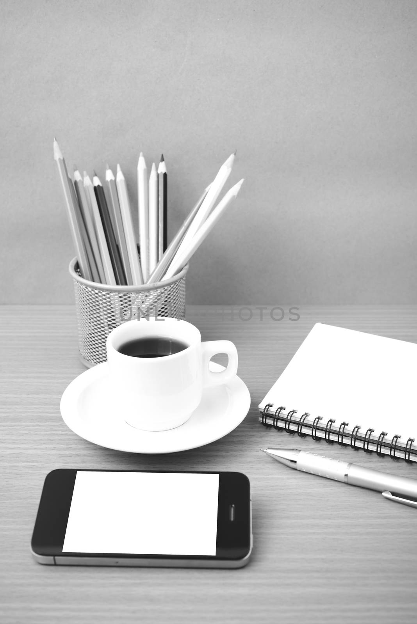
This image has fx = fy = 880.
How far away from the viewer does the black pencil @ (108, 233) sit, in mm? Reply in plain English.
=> From the viewpoint of this photo, the black pencil @ (108, 233) is 673 millimetres away.
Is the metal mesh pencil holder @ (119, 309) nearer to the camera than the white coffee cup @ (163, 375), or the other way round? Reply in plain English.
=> Of the white coffee cup @ (163, 375) and the metal mesh pencil holder @ (119, 309), the camera is closer to the white coffee cup.
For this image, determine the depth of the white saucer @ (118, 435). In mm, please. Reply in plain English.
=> The estimated depth of the white saucer @ (118, 435) from the camera is 566 millimetres.
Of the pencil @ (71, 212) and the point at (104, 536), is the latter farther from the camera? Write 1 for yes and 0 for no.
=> 0
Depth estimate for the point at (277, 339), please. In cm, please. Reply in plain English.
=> Seen from the camera, the point at (277, 339) lies at a depth of 71.7 centimetres.
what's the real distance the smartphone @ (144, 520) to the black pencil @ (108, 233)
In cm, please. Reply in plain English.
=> In the real scene, the smartphone @ (144, 520) and the black pencil @ (108, 233) are separated by 24.6 centimetres, point to point.
